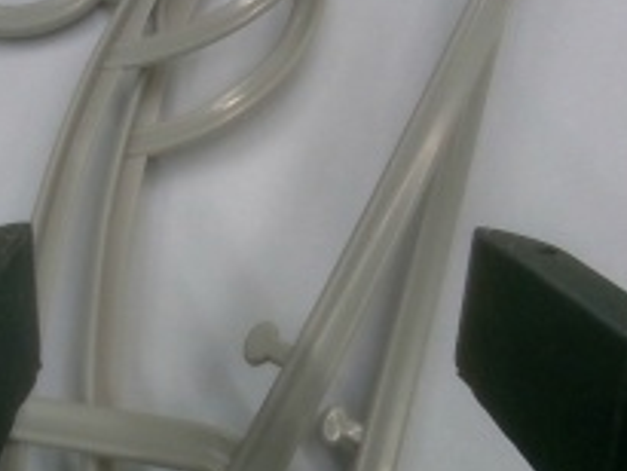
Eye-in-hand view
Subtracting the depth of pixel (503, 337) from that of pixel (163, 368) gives 7.7 cm.
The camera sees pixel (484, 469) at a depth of 17.7 cm.
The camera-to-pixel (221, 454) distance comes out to 15.6 cm.
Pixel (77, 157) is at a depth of 18.8 cm.
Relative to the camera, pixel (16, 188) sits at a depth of 18.4 cm.
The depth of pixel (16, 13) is 20.3 cm.
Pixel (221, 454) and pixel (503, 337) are 8.6 cm apart.
